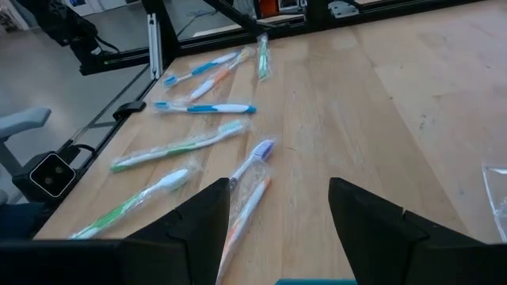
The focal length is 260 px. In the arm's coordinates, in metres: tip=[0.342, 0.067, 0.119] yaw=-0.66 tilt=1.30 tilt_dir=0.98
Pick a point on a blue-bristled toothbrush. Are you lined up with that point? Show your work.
Blue-bristled toothbrush: pixel (162, 106)
Spot straight below the gripper: below the image
Offset right in the image ≈ -0.194 m
Offset up in the image ≈ 0.314 m
Image right, in the arm's axes = (cos(yaw), sin(yaw)) = (cos(-0.66), sin(-0.66)) = (0.790, -0.613)
Image up, in the arm's axes = (-sin(yaw), cos(yaw)) = (0.613, 0.790)
Move = offset right * image right + offset up * image up = -0.194 * (0.790, -0.613) + 0.314 * (0.613, 0.790) = (0.039, 0.367) m
Target = tip + move = (0.342, 0.067) + (0.039, 0.367) = (0.381, 0.434) m
Distance to move = sqrt(0.039^2 + 0.367^2) = 0.369 m
Lined up (within 0.02 m)? 0.369 >= 0.02, so no
